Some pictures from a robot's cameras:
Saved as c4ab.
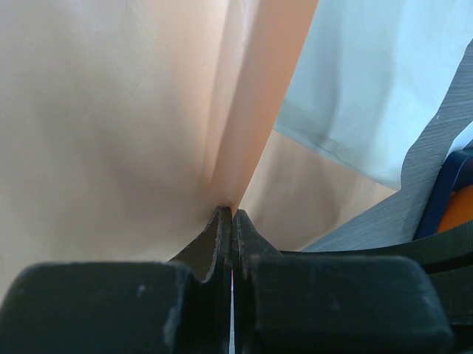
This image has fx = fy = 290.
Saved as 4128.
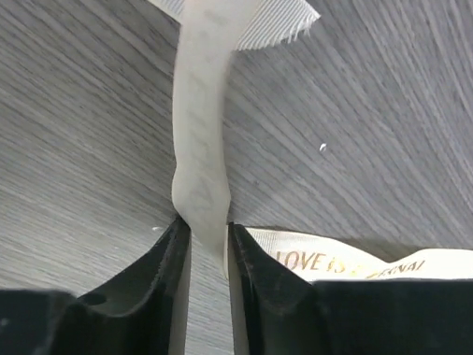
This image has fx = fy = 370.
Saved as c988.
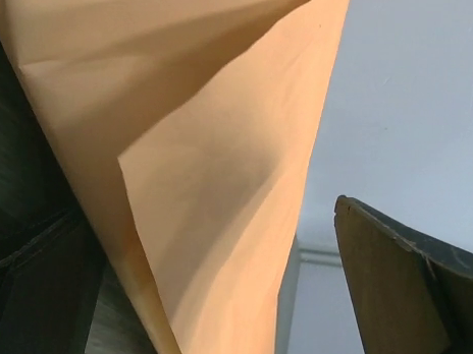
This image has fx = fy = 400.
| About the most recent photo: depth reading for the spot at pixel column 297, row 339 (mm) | 685 |
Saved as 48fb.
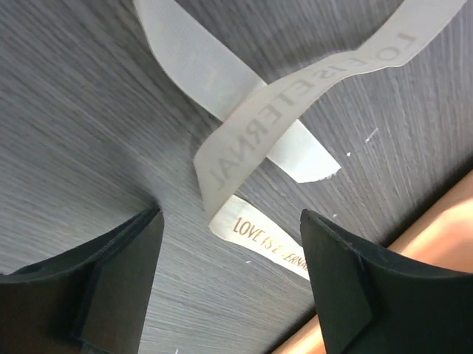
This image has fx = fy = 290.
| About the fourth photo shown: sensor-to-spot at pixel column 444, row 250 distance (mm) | 251 |
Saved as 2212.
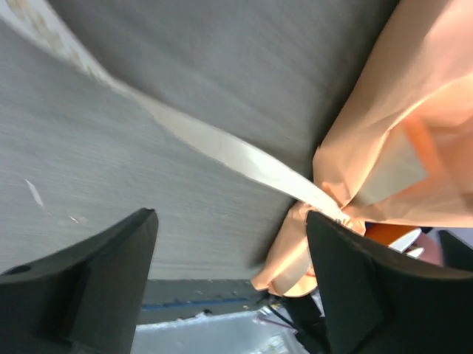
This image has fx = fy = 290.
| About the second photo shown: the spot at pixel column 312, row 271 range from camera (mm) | 191 |
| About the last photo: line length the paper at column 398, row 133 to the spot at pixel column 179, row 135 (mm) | 153 |
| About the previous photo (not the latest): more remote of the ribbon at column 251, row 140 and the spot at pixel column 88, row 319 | ribbon at column 251, row 140 |
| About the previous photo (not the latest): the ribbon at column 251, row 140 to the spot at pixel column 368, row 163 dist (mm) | 110 |
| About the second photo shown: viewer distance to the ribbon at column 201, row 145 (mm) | 126 |
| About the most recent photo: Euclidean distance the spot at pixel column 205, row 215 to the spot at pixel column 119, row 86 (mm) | 158 |
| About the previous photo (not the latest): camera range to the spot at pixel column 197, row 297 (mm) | 211 |
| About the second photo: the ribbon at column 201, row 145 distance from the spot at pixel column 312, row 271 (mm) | 102 |
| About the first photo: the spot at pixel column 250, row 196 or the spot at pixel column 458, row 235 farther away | spot at pixel column 250, row 196 |
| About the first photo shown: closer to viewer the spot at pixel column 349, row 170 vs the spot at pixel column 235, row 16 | spot at pixel column 235, row 16 |
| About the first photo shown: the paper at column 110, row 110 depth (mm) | 105 |
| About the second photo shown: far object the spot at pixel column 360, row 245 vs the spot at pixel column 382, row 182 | spot at pixel column 360, row 245 |
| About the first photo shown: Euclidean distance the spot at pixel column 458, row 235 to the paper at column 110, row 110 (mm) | 145 |
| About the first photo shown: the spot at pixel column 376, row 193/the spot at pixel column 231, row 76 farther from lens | spot at pixel column 376, row 193 |
